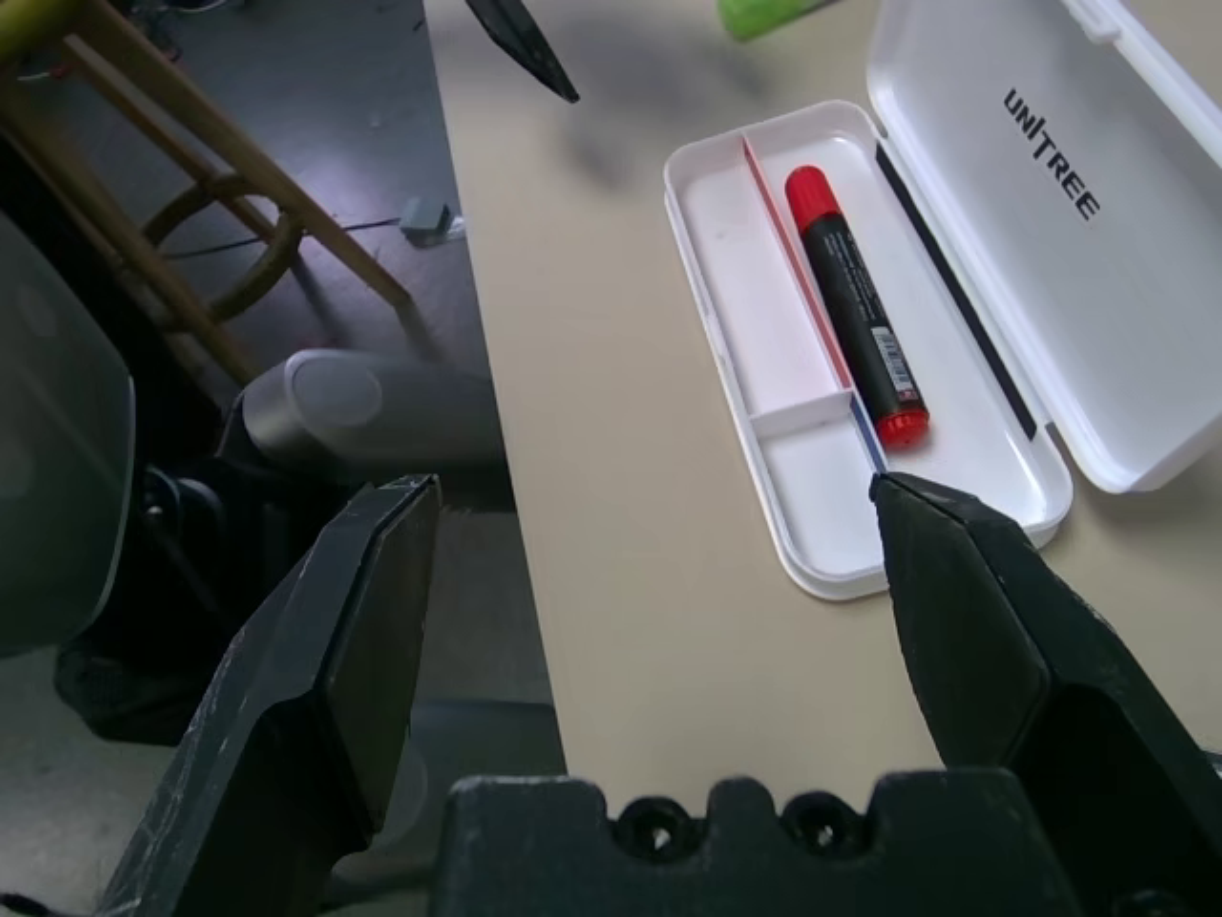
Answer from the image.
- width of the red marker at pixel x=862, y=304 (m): 0.017
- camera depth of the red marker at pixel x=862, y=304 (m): 0.267
